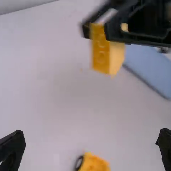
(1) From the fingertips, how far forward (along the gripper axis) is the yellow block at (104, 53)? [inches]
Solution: 2.9
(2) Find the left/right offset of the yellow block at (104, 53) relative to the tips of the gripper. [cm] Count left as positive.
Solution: -1.3
